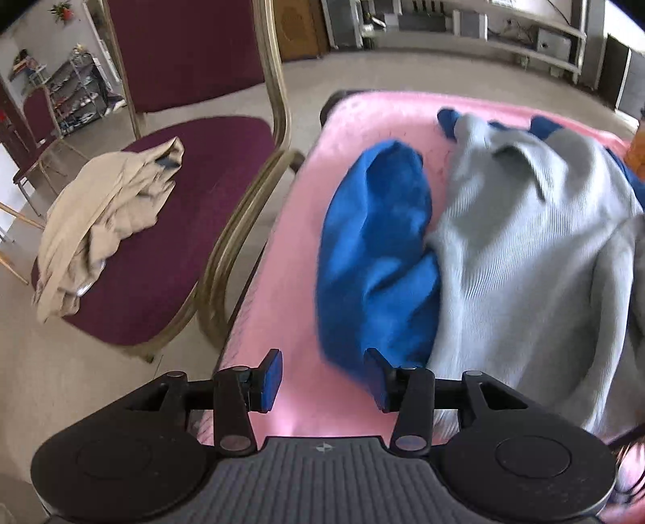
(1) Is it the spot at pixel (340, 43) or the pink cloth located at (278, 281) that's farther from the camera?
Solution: spot at pixel (340, 43)
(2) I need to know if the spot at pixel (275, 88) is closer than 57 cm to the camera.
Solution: Yes
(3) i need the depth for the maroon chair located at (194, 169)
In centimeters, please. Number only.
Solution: 32.1
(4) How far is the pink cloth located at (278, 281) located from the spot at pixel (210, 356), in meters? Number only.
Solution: 0.460
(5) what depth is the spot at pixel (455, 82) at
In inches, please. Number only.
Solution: 50.0
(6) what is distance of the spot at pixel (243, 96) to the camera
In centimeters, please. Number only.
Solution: 154.8
